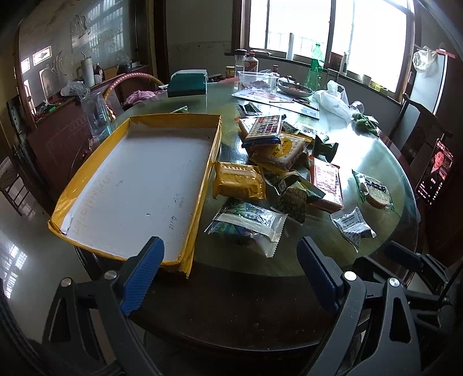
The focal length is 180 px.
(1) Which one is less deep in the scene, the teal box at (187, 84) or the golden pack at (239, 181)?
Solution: golden pack
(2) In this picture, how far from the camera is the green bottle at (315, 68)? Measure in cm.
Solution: 69
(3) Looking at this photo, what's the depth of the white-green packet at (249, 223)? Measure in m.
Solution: 0.20
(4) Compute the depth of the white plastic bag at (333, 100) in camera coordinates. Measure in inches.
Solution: 21
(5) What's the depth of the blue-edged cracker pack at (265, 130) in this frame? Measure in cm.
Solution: 30
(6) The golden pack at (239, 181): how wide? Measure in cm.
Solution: 7
